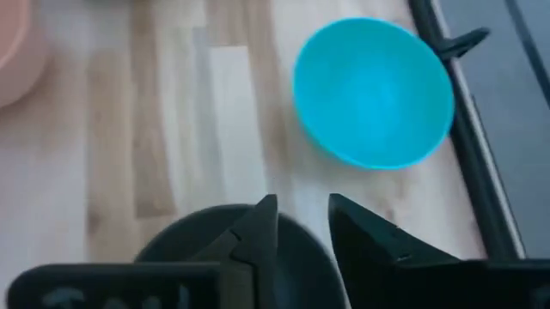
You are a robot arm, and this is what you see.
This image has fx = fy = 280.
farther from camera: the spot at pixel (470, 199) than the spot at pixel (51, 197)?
Yes

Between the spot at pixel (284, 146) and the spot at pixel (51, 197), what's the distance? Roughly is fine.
23 cm or so.

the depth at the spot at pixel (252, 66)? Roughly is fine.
The camera is 33 cm from the spot at pixel (252, 66).

